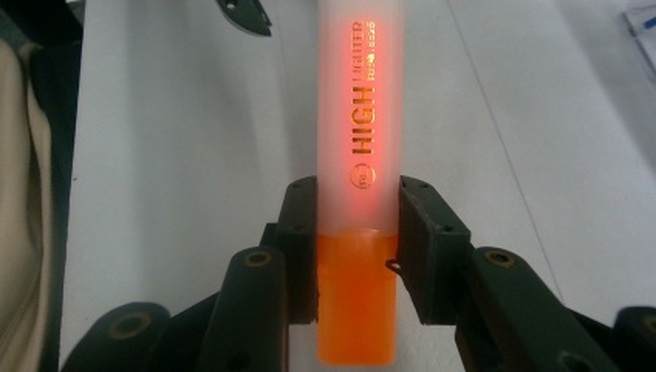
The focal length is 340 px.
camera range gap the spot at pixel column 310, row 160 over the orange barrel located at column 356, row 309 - 0.073m
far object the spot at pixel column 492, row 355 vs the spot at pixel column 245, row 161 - the spot at pixel column 245, row 161
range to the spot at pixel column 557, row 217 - 0.141m
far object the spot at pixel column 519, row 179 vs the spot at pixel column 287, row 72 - the spot at pixel column 287, row 72
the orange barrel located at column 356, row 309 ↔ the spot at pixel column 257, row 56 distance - 0.140m
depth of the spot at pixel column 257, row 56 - 0.174m
